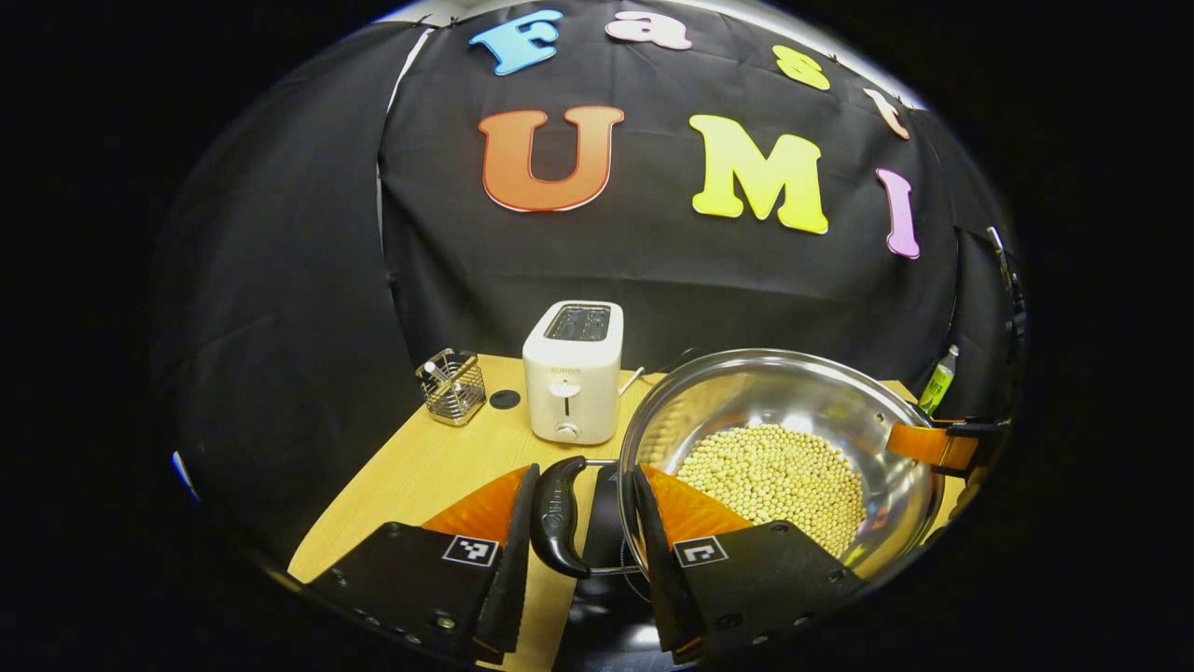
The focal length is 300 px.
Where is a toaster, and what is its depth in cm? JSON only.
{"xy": [573, 371], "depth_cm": 31.8}
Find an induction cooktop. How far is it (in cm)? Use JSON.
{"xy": [606, 523], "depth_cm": 23.0}
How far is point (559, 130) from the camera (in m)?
0.451
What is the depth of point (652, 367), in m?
0.653
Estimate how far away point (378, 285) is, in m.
0.523
